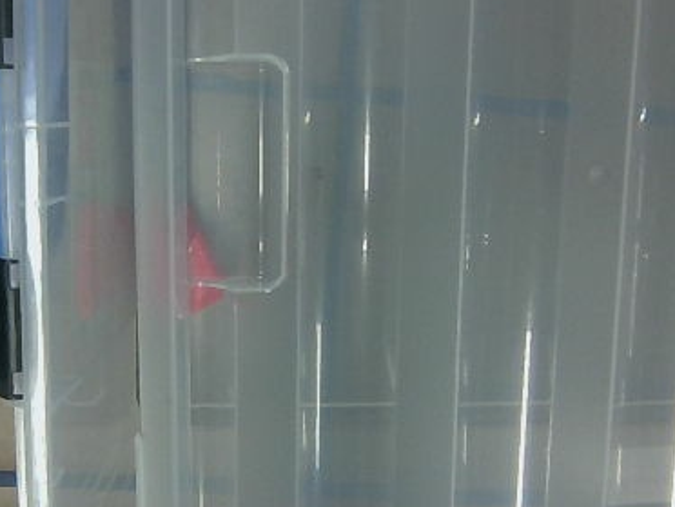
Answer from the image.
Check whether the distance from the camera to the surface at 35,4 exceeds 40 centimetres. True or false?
False.
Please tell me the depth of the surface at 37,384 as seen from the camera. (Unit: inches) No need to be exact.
12 inches.
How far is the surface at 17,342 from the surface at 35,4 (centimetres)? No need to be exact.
12 centimetres.
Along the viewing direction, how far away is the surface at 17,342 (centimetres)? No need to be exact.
30 centimetres.
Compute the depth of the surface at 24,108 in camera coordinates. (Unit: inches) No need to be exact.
11 inches.
